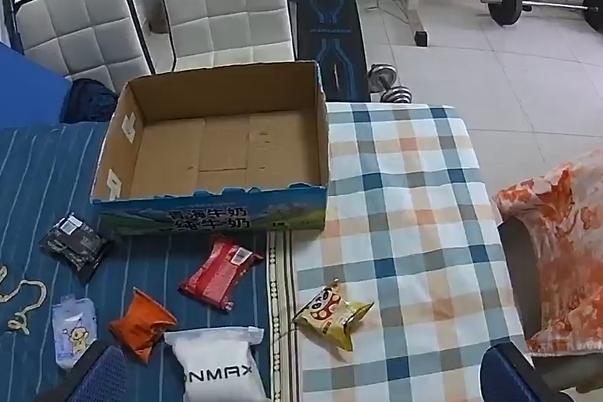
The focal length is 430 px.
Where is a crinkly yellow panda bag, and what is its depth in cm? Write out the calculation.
Position in the image: (332, 315)
Edges: (310, 300), (356, 326)
Apparent size = sqrt((356 - 310)^2 + (326 - 300)^2) = 53 px
Actual size ≈ 7.0 cm
Depth = focal length * actual size / apparent size = 430 * 7.0 / 53 = 56.8 cm
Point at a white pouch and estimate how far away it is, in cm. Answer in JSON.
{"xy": [223, 373], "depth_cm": 48.9}
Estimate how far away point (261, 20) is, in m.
1.27
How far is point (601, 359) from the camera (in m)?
0.56
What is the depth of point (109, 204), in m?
0.55
